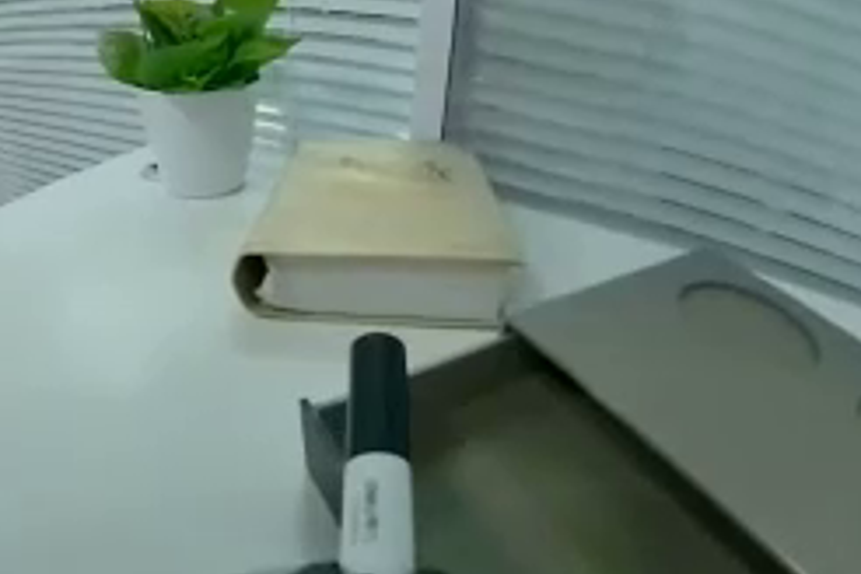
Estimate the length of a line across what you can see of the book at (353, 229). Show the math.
Real span ≈ 15.5 cm
Endpoints: (255, 225), (517, 238)
Span in the image = sqrt((517 - 255)^2 + (238 - 225)^2) = 262 px
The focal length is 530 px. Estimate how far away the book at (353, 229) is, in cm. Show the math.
Distance from the camera = focal length * real span / span in the image = 530 * 15.5 / 262 = 31.4 cm
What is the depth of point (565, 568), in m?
0.19
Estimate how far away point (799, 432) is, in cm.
18.7
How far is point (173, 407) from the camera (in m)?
0.24
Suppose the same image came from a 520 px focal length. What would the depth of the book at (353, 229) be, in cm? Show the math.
Distance from the camera = focal length * real span / span in the image = 520 * 15.5 / 262 = 30.8 cm
